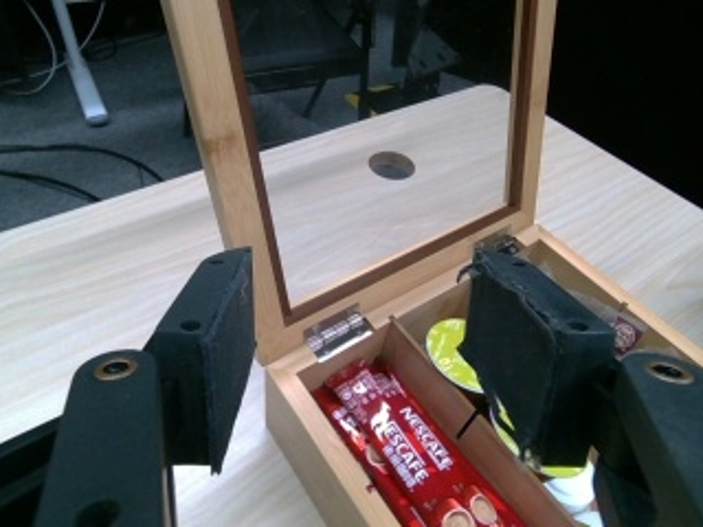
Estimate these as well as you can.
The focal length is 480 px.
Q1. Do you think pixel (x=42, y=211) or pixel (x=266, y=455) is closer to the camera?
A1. pixel (x=266, y=455)

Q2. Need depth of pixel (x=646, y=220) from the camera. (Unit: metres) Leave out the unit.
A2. 0.500

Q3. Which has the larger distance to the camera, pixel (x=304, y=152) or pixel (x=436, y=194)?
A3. pixel (x=436, y=194)

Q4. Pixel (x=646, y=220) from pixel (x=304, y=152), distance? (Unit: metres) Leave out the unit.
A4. 0.423

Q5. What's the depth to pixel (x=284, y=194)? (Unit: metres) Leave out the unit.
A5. 0.229

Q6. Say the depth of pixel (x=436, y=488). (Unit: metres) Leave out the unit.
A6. 0.236

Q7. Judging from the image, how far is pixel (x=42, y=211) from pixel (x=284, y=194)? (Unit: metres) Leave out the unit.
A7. 1.304

